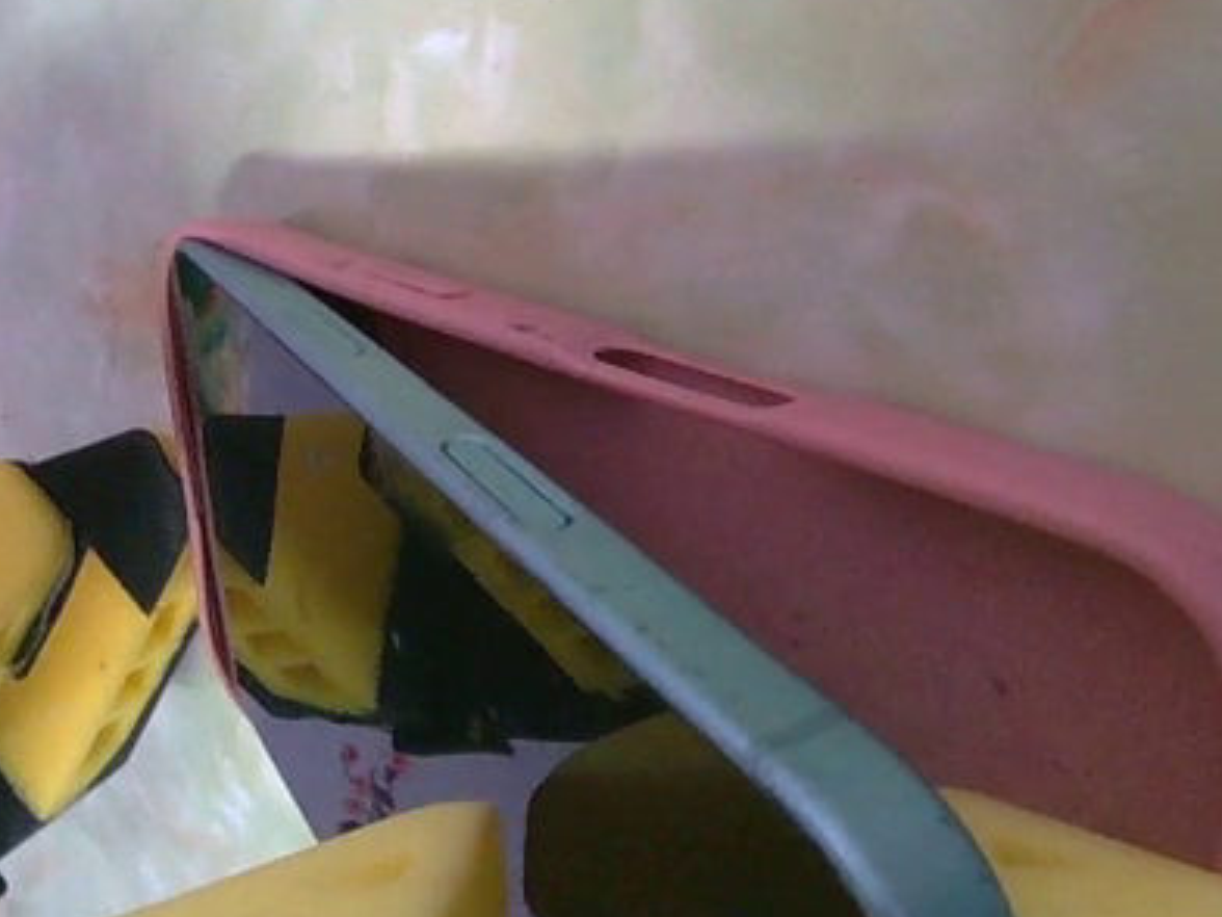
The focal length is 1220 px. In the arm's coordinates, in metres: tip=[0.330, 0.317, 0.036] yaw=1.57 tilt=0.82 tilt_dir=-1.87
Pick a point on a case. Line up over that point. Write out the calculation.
Case: at (924, 566)
Spot straight below the gripper: (875, 750)
Error right in the image ≈ 0.004 m
Error up in the image ≈ 0.019 m
Image right, in the arm's axes = (cos(yaw), sin(yaw)) = (cos(1.57), sin(1.57)) = (0.001, 1.000)
Image up, in the arm's axes = (-sin(yaw), cos(yaw)) = (-1.000, 0.001)
Move = error right · image right + error up · image up = 0.004 · (0.001, 1.000) + 0.019 · (-1.000, 0.001) = (-0.019, 0.004) m
Target = tip + move = (0.330, 0.317) + (-0.019, 0.004) = (0.311, 0.321) m
Length of the move = √((-0.019)² + 0.004²) = 0.019 m
Lined up before moving (within 0.02 m)? 0.019 < 0.02, so yes
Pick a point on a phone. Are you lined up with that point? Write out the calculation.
Phone: at (612, 566)
Spot straight below the gripper: (875, 750)
Error right in the image ≈ -0.002 m
Error up in the image ≈ 0.025 m
Image right, in the arm's axes = (cos(yaw), sin(yaw)) = (cos(1.57), sin(1.57)) = (0.001, 1.000)
Image up, in the arm's axes = (-sin(yaw), cos(yaw)) = (-1.000, 0.001)
Move = error right · image right + error up · image up = -0.002 · (0.001, 1.000) + 0.025 · (-1.000, 0.001) = (-0.025, -0.002) m
Target = tip + move = (0.330, 0.317) + (-0.025, -0.002) = (0.305, 0.315) m
Length of the move = √((-0.025)² + (-0.002)²) = 0.025 m
Lined up (within 0.02 m)? 0.025 ≥ 0.02, so no
